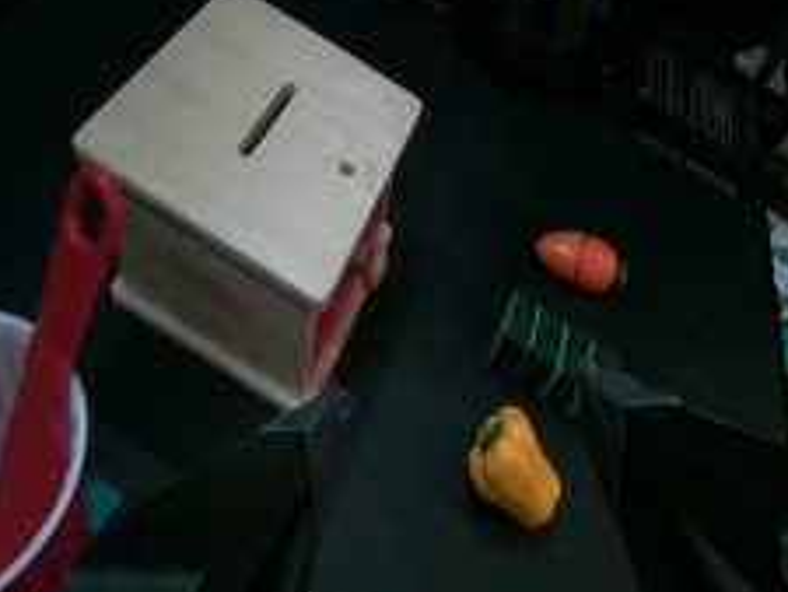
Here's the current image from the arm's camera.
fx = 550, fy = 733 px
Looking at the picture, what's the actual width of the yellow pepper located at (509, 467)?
5.0 cm
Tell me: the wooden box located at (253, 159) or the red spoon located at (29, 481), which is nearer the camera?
The red spoon
